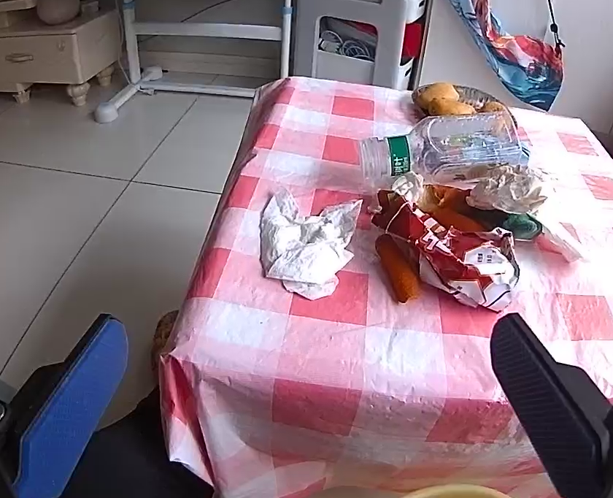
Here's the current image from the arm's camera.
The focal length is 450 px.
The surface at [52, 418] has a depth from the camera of 2.9 in.
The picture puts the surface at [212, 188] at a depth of 44.9 in.
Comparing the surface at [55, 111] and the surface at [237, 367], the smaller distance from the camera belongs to the surface at [237, 367].
